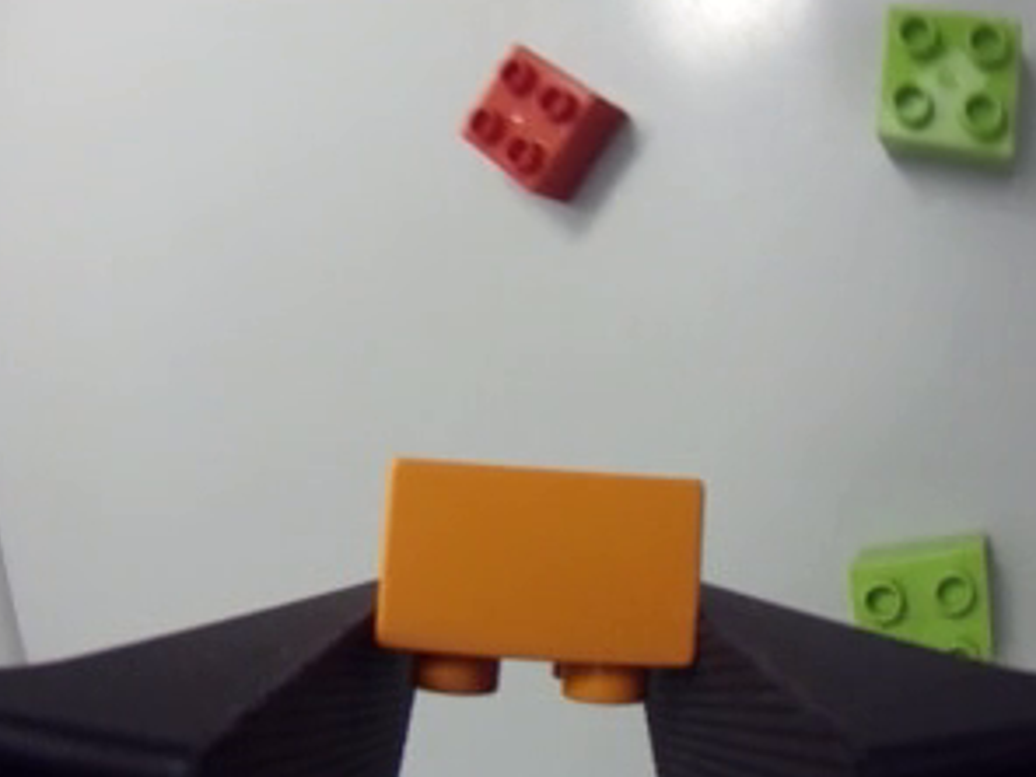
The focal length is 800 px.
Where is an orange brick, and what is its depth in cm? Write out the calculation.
Pixel: (540, 554)
Opposite edges: (380, 572), (698, 594)
Size in pixels = √((698 - 380)² + (594 - 572)²) = 319 px
Physical size ≈ 3.2 cm
Distance from the camera = focal length · physical size / size in pixels = 800 · 3.2 / 319 = 8.0 cm
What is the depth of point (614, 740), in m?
0.21
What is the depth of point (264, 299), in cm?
29.4
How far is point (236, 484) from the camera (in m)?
0.31
